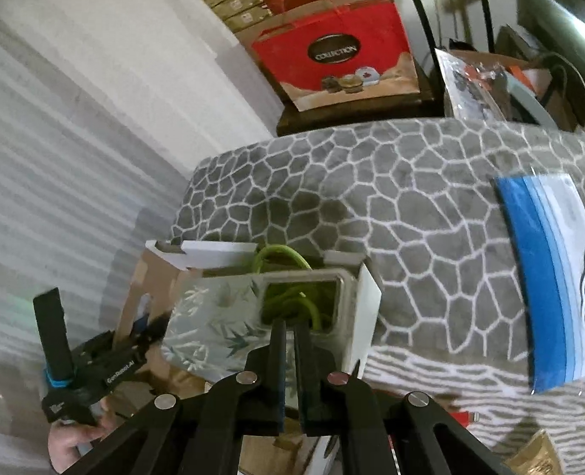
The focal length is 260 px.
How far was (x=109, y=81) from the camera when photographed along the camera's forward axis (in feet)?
0.922

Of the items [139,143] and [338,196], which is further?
[139,143]

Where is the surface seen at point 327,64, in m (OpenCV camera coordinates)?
(0.081, -0.392, 0.495)

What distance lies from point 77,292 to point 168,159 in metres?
0.335

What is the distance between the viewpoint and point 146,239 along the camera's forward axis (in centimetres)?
51.5

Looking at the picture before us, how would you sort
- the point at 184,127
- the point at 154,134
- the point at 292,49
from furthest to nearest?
the point at 292,49, the point at 184,127, the point at 154,134

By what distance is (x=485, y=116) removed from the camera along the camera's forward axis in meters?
0.384

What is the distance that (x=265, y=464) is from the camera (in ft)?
0.362

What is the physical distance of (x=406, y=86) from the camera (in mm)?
500

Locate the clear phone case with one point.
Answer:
[216,316]

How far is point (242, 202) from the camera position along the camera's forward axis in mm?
310

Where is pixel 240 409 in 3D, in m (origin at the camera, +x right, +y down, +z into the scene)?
(-0.015, 0.051, 0.065)

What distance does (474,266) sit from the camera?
0.161 m

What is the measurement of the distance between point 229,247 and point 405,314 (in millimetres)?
141

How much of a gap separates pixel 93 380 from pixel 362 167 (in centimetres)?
31.6

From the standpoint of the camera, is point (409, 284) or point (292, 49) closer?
point (409, 284)

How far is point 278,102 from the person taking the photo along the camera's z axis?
0.684 meters

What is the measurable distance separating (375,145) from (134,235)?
496mm
